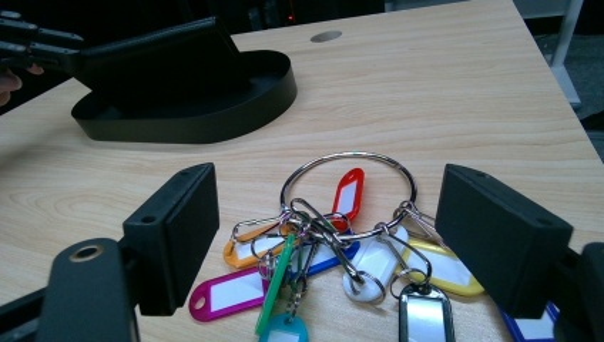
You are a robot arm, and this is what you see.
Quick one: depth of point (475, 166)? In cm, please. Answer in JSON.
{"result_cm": 19.6}
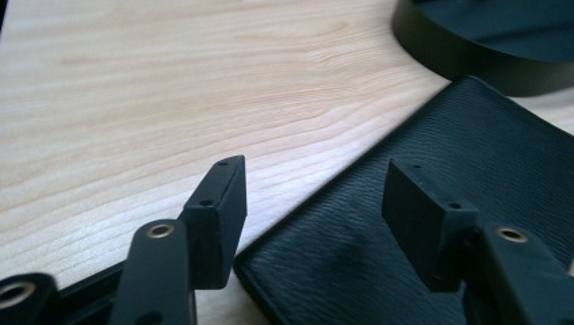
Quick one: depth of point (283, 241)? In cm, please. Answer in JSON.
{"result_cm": 13.0}
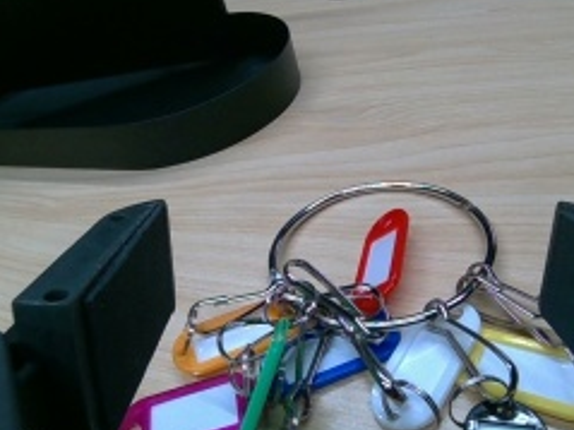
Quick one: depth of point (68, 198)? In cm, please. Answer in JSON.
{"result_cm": 29.9}
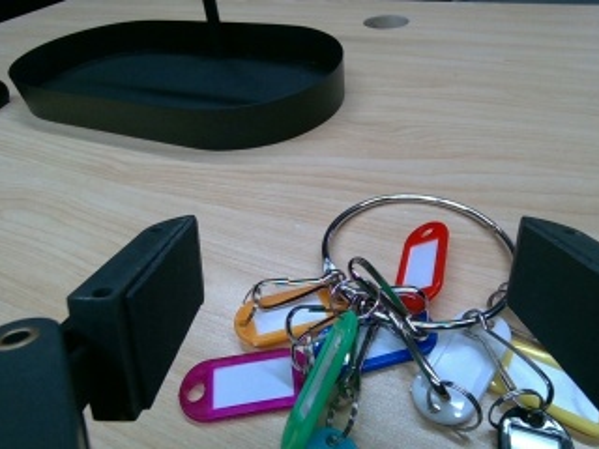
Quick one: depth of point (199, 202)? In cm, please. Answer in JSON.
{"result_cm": 23.0}
